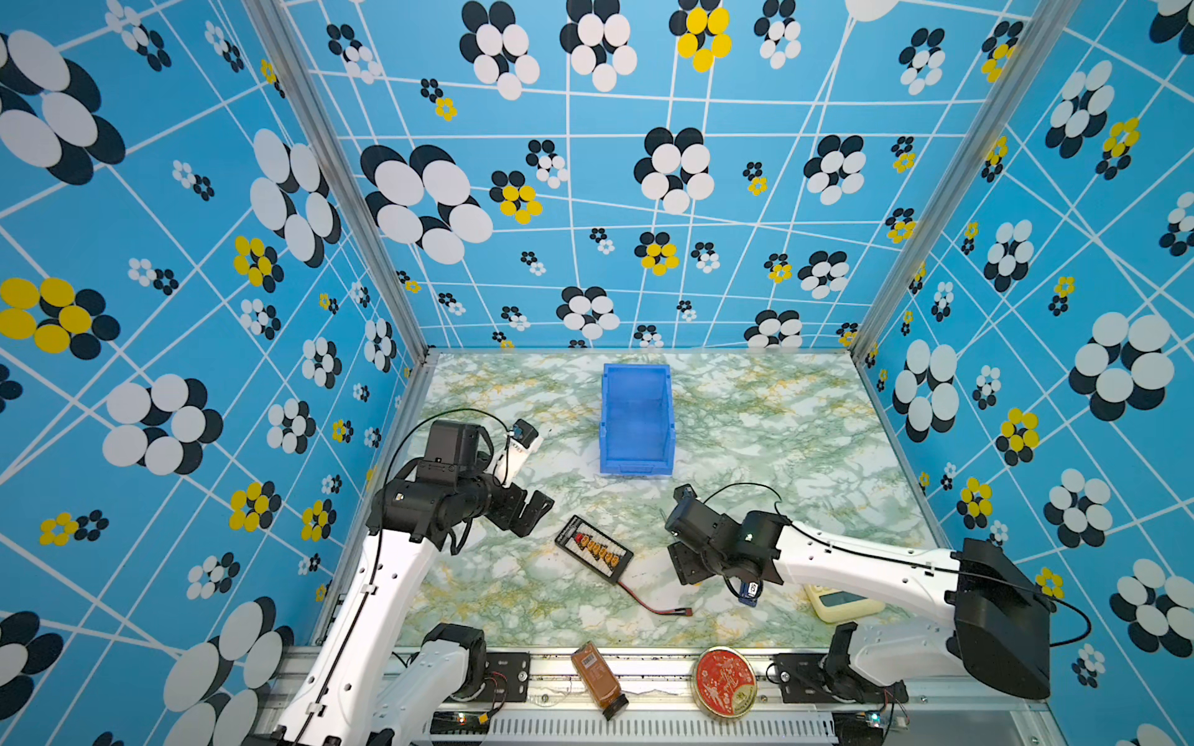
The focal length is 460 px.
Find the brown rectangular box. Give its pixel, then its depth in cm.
(596, 677), 71.5 cm
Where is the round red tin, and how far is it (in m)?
(724, 682), 0.714 m
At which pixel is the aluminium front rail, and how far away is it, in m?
(663, 707), 0.737 m
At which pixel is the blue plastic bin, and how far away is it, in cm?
(637, 415), 109.5 cm
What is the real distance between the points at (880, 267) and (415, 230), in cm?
105.1
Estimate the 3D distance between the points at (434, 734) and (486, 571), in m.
0.25
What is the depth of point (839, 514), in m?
0.93
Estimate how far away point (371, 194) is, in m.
0.93
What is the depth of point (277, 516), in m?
0.76
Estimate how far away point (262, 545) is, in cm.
72.4
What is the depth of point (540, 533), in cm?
91.0
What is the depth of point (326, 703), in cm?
38.6
